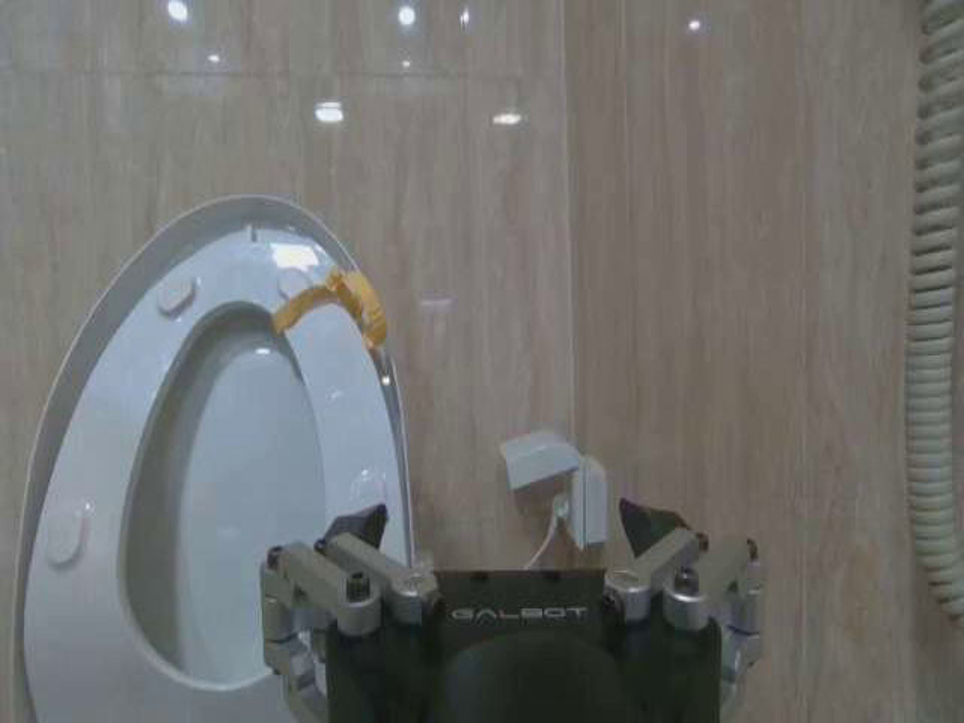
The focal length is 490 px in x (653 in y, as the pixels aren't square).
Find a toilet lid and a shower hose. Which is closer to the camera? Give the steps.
Toilet lid: at (205, 437), depth ≈ 56.4 cm
Shower hose: at (939, 161), depth ≈ 25.7 cm
Compare the depths: 25.7 < 56.4
Answer: shower hose
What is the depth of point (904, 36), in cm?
29.1
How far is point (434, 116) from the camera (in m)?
0.856
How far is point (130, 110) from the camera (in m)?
0.801
